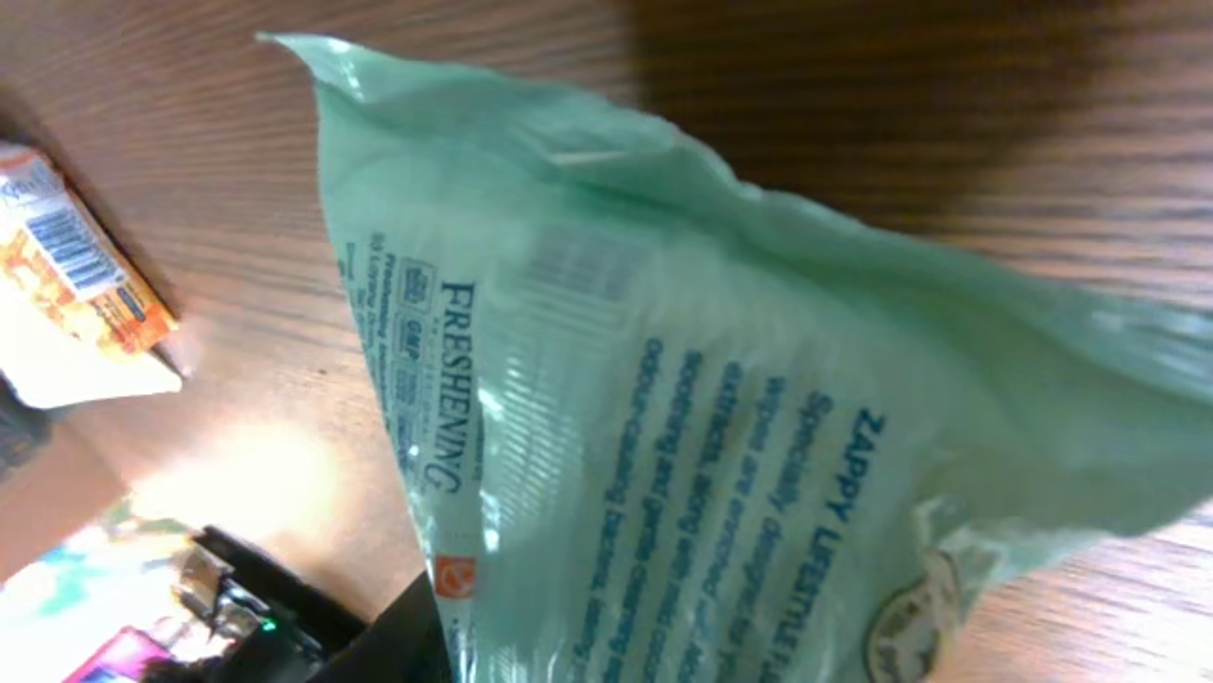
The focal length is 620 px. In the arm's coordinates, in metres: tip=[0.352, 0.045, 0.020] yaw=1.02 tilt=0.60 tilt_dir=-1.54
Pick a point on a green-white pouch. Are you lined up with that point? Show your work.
Green-white pouch: at (760, 424)
Where the gripper would land if lowered straight down: (681, 435)
Error right in the picture ≈ 0.018 m
Error up in the picture ≈ 0.046 m
Picture right, in the arm's axes = (cos(yaw), sin(yaw)) = (cos(1.02), sin(1.02)) = (0.523, 0.852)
Picture up, in the arm's axes = (-sin(yaw), cos(yaw)) = (-0.852, 0.523)
Move = error right · picture right + error up · picture up = 0.018 · (0.523, 0.852) + 0.046 · (-0.852, 0.523) = (-0.030, 0.039) m
Goal = tip + move = (0.352, 0.045) + (-0.030, 0.039) = (0.322, 0.084) m
Length of the move = √((-0.030)² + 0.039²) = 0.049 m
Lined up (within 0.02 m)? 0.049 ≥ 0.02, so no
